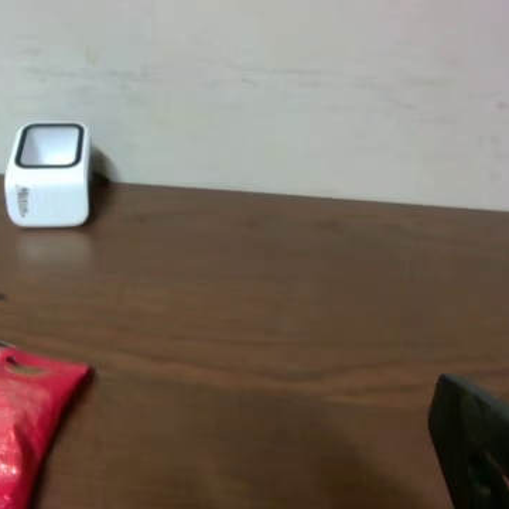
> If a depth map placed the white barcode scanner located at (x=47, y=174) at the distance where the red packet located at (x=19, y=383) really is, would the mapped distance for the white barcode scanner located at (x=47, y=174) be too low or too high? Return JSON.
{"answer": "too low"}
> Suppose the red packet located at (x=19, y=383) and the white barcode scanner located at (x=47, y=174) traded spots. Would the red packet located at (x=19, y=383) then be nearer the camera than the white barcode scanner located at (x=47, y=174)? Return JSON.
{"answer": "no"}
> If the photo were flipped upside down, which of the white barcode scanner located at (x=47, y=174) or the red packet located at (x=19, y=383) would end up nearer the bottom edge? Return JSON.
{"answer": "the white barcode scanner"}
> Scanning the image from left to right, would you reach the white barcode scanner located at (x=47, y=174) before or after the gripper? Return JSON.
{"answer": "before"}
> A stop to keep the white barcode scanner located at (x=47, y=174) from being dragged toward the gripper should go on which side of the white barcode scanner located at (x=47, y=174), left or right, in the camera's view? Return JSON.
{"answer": "right"}
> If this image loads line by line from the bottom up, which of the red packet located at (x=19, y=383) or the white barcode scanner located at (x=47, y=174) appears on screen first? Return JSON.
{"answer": "the red packet"}
